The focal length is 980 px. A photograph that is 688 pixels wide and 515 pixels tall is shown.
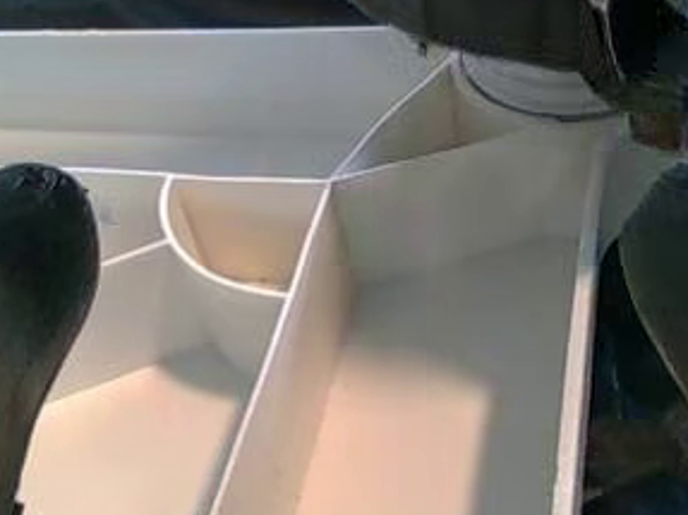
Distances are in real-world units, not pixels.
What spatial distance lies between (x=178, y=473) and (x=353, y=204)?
6.0cm

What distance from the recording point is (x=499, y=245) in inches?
7.88

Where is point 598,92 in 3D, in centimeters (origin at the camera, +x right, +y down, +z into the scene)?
(4.2, -2.7, 16.2)

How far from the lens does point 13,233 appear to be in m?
0.082

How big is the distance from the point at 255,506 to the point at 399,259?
0.196ft

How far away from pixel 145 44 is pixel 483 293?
0.341ft

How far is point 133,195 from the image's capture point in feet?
0.673

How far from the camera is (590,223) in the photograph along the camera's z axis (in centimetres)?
17.5

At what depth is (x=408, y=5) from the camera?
0.167m

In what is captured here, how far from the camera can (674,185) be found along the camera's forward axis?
0.096 m

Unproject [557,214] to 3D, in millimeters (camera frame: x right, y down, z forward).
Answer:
(42, -9, 196)

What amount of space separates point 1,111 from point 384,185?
127mm

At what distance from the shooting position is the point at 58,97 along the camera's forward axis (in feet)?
0.832

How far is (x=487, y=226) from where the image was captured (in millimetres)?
197

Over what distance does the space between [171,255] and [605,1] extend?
9.3 cm

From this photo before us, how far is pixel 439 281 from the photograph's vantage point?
7.84 inches

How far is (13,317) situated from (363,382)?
11.5 centimetres

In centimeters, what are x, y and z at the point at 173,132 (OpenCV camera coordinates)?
(-4.4, -3.2, 24.8)
